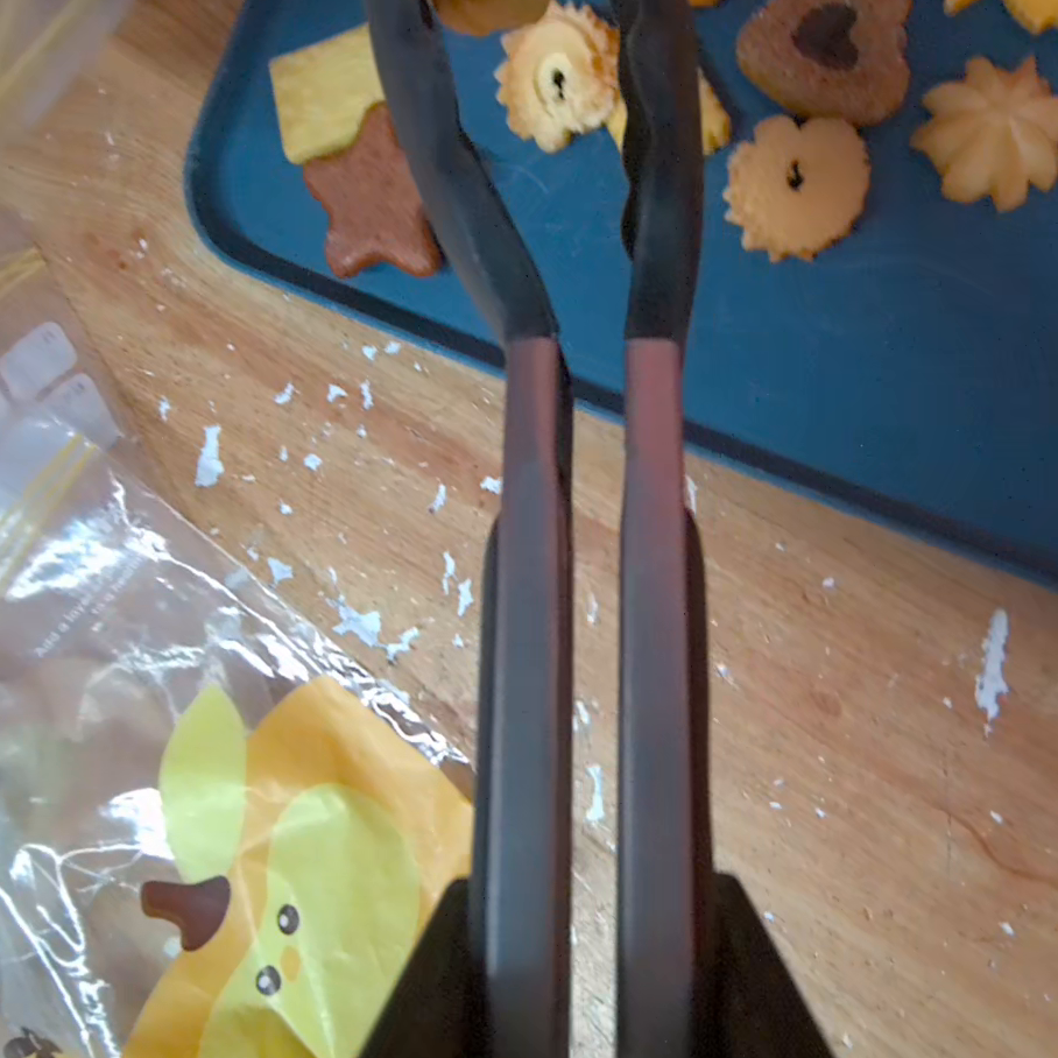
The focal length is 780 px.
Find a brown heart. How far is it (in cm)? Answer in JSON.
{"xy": [825, 36], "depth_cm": 23.9}
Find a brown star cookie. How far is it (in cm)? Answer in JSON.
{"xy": [359, 182], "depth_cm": 24.6}
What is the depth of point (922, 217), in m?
0.238
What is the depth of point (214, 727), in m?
0.243
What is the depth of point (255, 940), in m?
0.229
